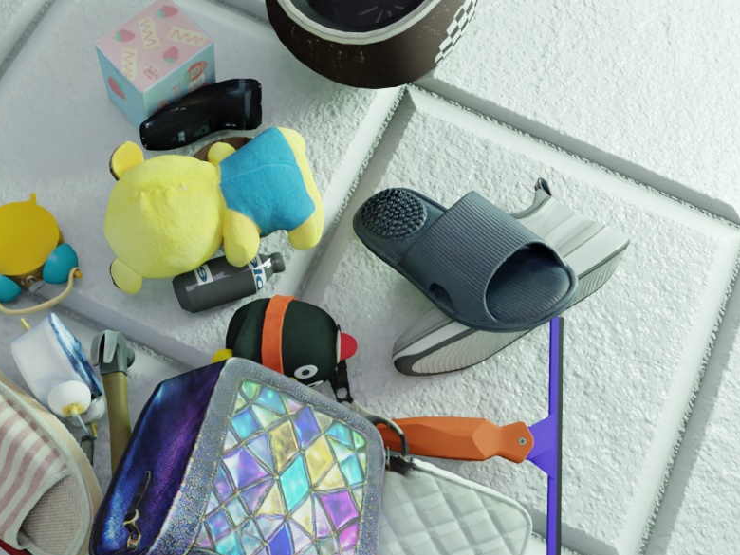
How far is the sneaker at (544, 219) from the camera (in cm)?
85.6
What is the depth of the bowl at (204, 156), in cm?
89.5
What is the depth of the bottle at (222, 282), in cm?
86.0
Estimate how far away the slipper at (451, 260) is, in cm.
79.9
